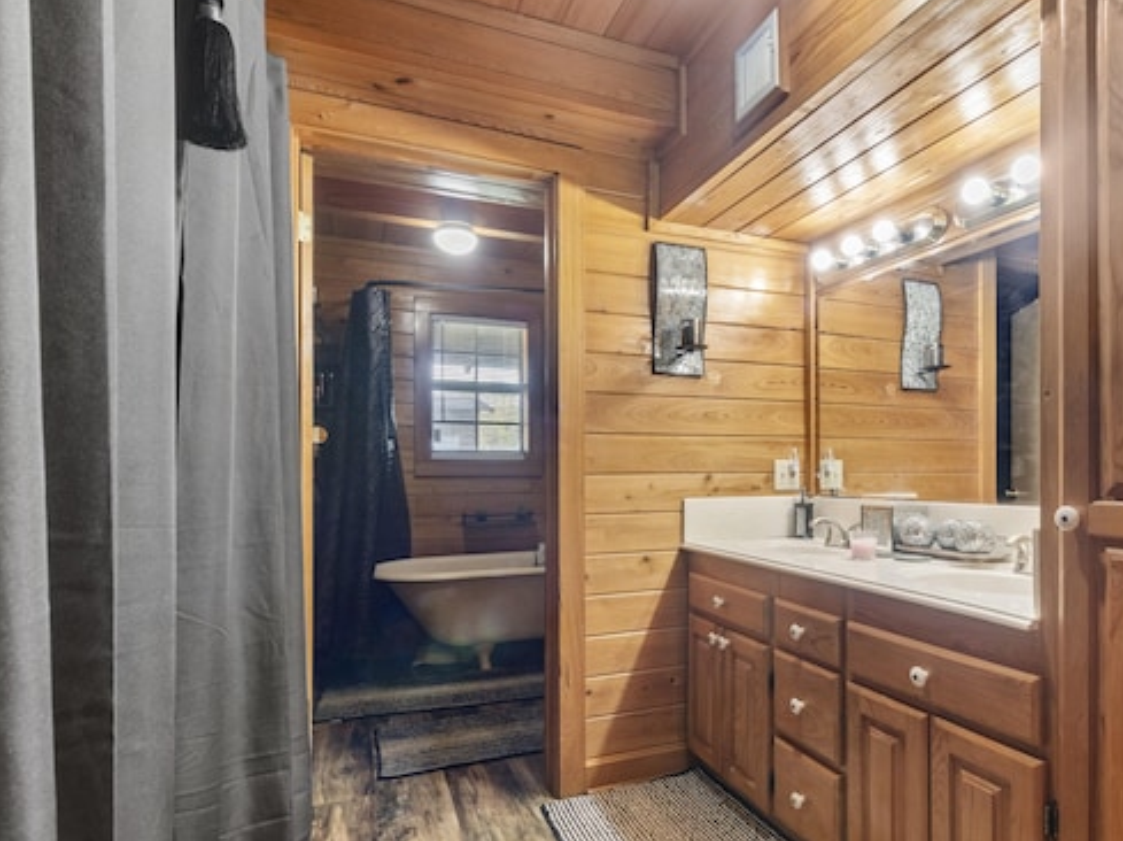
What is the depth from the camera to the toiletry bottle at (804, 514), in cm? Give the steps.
Edge pixels: (804, 488), (804, 539)
Actual size across the line of sight ≈ 18.9 cm
Size in the image = 539 - 488 = 51 px
Focal length ≈ 650 px
Depth = focal length × actual size / size in the image = 650 × 18.9 / 51 = 240.9 cm
